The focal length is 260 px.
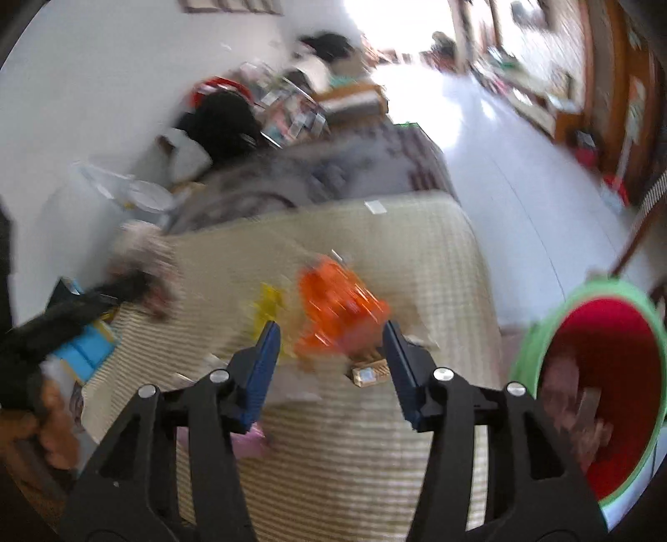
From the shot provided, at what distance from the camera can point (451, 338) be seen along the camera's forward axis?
241 millimetres

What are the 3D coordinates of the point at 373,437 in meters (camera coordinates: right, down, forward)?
(0.040, 0.169, 0.203)

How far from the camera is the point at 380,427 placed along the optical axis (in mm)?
208

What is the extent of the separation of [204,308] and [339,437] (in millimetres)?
287

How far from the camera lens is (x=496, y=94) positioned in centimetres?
217.9

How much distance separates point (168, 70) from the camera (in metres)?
0.73

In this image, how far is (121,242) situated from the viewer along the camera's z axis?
14.2cm

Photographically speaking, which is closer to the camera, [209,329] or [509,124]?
[209,329]

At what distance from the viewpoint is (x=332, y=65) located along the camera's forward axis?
2.48m

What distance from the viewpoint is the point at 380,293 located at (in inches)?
11.95

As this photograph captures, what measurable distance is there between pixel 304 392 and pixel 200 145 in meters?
0.90

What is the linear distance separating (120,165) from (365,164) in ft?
2.64

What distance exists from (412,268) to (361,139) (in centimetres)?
40.8

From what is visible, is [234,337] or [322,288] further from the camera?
[234,337]

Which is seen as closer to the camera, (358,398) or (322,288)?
(358,398)

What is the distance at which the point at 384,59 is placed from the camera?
403.2 centimetres

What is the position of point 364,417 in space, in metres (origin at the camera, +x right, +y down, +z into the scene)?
(0.033, 0.154, 0.219)

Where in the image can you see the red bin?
(600, 375)
